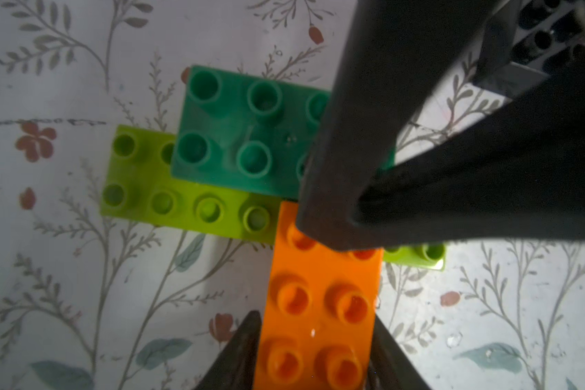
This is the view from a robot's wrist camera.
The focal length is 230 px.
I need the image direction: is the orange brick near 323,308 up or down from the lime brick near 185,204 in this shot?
Down.
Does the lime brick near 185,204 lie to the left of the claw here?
Yes.
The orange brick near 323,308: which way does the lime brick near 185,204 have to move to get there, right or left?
Right.
